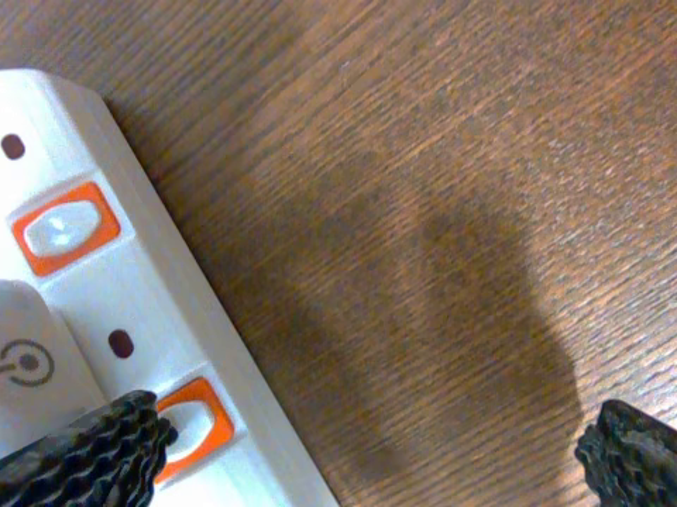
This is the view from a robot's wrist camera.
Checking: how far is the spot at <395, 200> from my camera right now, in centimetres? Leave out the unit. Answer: 11.6
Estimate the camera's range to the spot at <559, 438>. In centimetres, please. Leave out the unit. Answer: 10.4
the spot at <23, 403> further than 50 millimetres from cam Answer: yes
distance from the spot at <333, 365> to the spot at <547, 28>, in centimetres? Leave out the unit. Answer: 9.9
